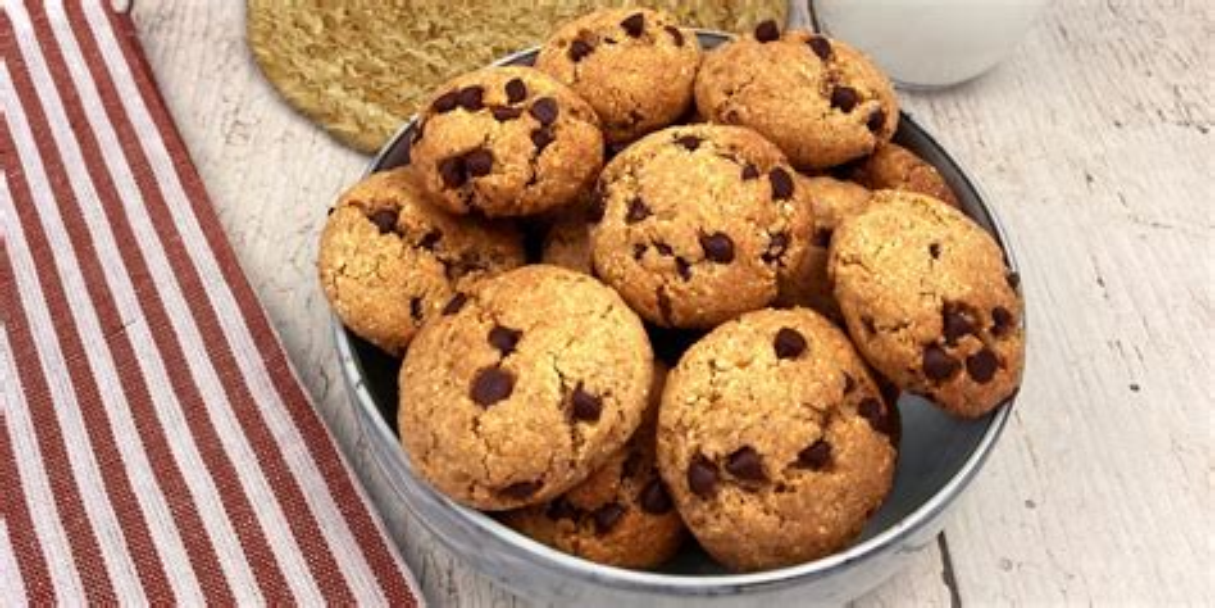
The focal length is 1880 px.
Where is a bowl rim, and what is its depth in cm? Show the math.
Pixel: (660, 578)
Endpoints: (362, 429), (988, 455)
Size in the image = √((988 - 362)² + (455 - 429)²) = 627 px
Actual size ≈ 15.1 cm
Depth = focal length × actual size / size in the image = 1880 × 15.1 / 627 = 45.3 cm
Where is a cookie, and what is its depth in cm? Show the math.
Pixel: (775, 439)
Endpoints: (770, 311), (780, 565)
Size in the image = √((780 - 770)² + (565 - 311)²) = 254 px
Actual size ≈ 6.1 cm
Depth = focal length × actual size / size in the image = 1880 × 6.1 / 254 = 45.1 cm
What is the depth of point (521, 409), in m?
0.45
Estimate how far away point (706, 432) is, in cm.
44.8
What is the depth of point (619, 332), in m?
0.46
